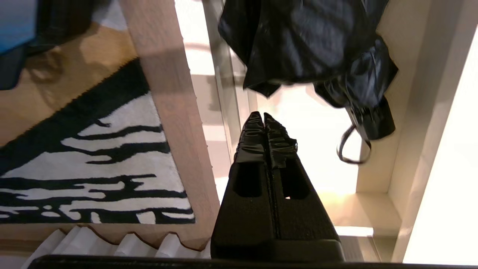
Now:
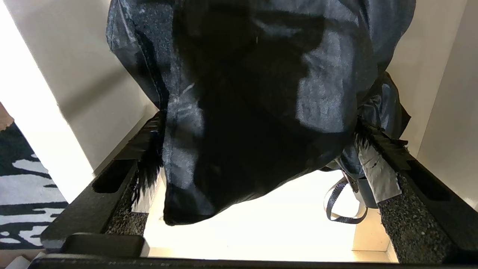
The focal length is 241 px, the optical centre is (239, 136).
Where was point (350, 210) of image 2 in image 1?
[354, 152]
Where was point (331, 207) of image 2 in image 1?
[339, 150]
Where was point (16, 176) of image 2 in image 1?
[63, 153]
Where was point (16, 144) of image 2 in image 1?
[66, 124]
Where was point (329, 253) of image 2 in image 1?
[337, 193]
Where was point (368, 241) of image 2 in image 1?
[370, 183]
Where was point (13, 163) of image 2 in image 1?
[62, 141]
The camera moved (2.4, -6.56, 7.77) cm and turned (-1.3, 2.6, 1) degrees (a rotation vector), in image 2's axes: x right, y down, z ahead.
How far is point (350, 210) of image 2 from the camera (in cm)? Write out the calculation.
In image 1: (354, 152)
Lens distortion: small
Corrected for the turn = (354, 152) rotated by (1.3, -2.6, -1) degrees = (341, 144)
Parallax in y = 144 − 210 = -66 px
Pixels from centre = 144 − 136 = 8 px
Depth = (focal length × move down − pixels from centre × move ahead) ÷ parallax = (241 × (-6.56) − 8 × 7.77) ÷ (-66) = (-1580.96 − 62.16) ÷ (-66) = -1643.12 ÷ (-66) = 24.9 cm
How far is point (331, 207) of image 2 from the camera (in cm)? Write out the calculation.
In image 1: (339, 150)
Lens distortion: small
Corrected for the turn = (339, 150) rotated by (1.3, -2.6, -1) degrees = (326, 143)
Parallax in y = 143 − 207 = -64 px
Pixels from centre = 143 − 136 = 7 px
Depth = (focal length × move down − pixels from centre × move ahead) ÷ parallax = (241 × (-6.56) − 7 × 7.77) ÷ (-64) = (-1580.96 − 54.39) ÷ (-64) = -1635.35 ÷ (-64) = 25.6 cm
